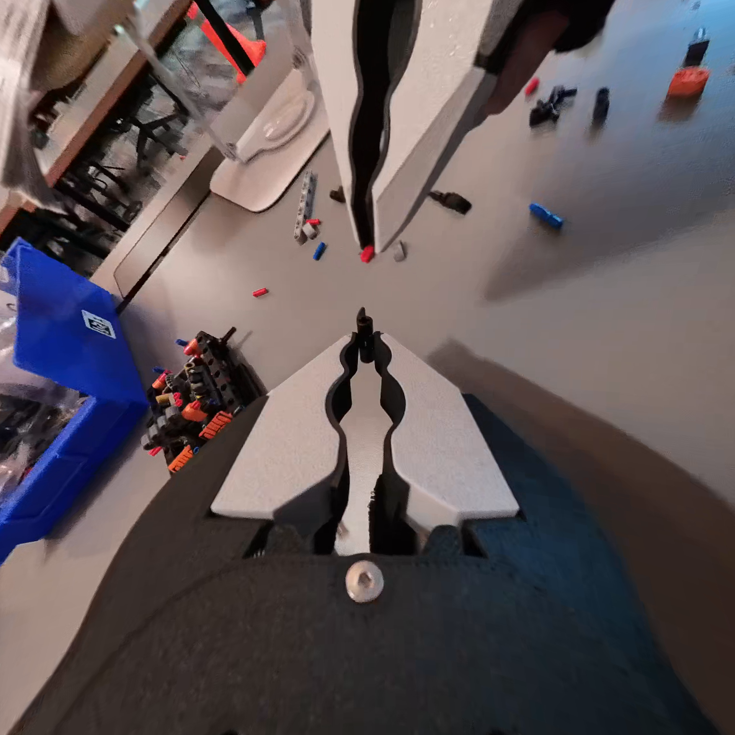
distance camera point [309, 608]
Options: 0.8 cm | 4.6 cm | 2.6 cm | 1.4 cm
4.6 cm

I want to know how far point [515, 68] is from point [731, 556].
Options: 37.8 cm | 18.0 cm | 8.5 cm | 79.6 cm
18.0 cm

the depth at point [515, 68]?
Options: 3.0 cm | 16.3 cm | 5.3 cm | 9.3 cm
9.3 cm

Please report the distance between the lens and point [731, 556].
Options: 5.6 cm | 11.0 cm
11.0 cm

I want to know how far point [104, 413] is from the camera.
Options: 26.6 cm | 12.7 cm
26.6 cm

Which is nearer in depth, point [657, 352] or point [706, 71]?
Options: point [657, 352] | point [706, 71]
point [657, 352]

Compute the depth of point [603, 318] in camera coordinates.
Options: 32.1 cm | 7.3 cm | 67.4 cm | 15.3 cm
15.3 cm

